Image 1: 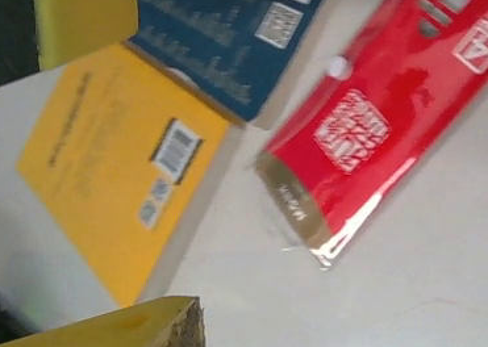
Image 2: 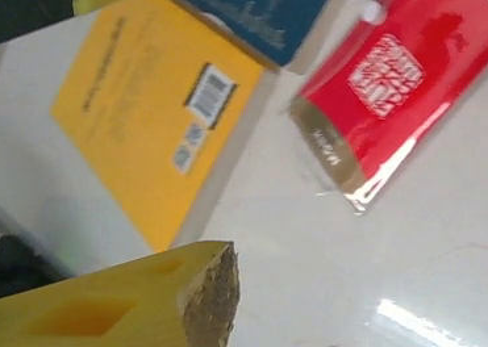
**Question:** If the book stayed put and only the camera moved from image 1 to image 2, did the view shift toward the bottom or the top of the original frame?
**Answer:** the bottom

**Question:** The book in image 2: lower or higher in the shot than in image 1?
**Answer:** higher

